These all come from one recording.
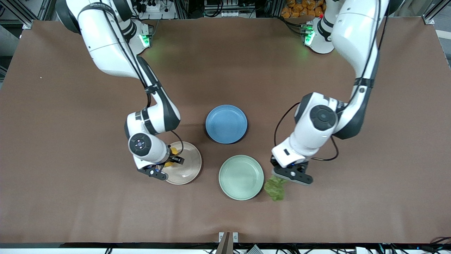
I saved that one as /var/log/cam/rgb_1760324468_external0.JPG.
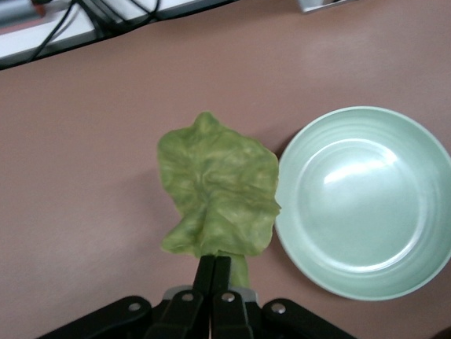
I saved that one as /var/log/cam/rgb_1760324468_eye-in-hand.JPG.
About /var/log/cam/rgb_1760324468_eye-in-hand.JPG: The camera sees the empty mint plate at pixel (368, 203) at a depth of 0.33 m.
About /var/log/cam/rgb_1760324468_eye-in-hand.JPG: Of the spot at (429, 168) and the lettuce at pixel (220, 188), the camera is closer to the lettuce at pixel (220, 188).
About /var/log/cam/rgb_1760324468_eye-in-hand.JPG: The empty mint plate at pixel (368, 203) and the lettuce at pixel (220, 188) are 0.22 m apart.
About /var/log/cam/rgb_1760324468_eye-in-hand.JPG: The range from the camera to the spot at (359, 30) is 0.36 m.
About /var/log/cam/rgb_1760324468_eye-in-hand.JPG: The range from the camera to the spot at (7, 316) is 0.32 m.
